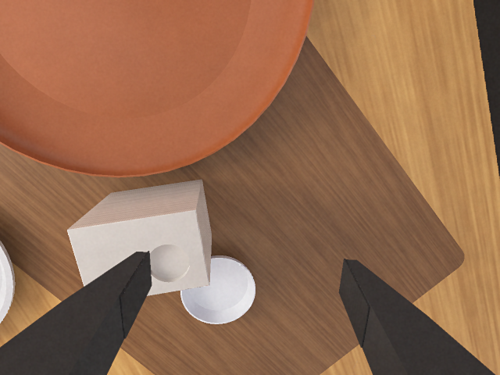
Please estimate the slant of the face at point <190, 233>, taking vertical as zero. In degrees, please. 90°
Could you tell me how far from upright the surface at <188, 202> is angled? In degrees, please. 0°
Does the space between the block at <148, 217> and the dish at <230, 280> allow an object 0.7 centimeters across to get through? Yes
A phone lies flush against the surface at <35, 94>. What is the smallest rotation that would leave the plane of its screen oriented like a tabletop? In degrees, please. 14°
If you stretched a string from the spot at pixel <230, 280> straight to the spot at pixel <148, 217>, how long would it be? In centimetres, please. 12.1 centimeters
